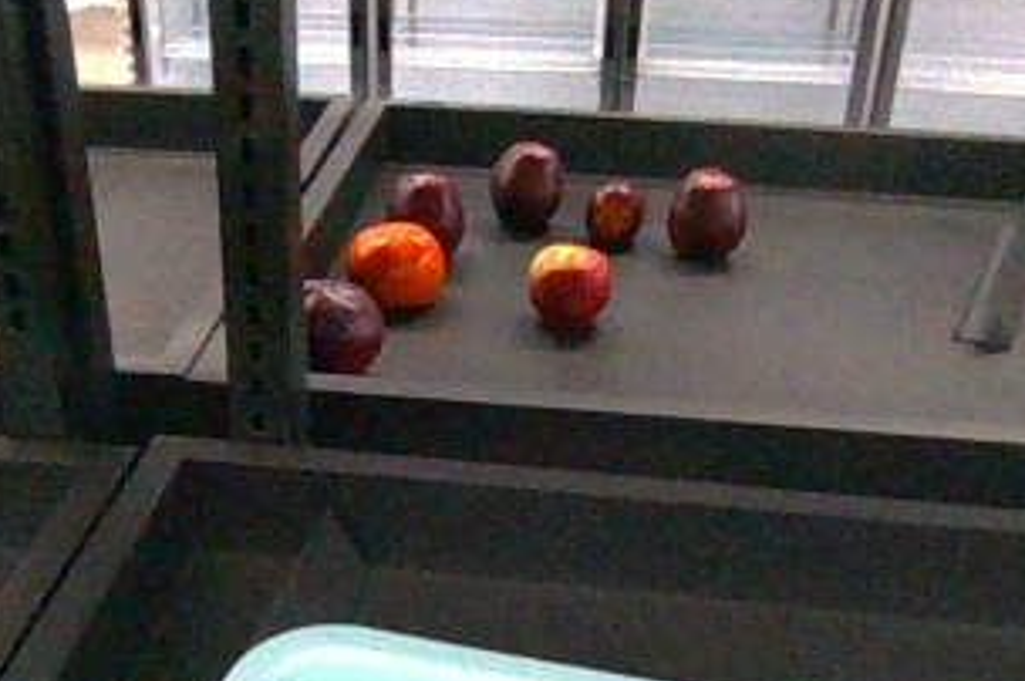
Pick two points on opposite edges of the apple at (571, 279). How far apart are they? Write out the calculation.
Physical size ≈ 7.6 cm
Opposite edges: (571, 244), (571, 332)
Size in the image = 332 − 244 = 88 px
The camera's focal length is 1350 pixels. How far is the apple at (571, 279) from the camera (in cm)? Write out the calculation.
Distance from the camera = focal length × physical size / size in the image = 1350 × 7.6 / 88 = 116.6 cm
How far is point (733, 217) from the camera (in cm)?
133.3
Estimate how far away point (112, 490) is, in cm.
82.1
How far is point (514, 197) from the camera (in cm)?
138.5
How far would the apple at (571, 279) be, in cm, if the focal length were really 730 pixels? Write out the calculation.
Distance from the camera = focal length × physical size / size in the image = 730 × 7.6 / 88 = 63.0 cm
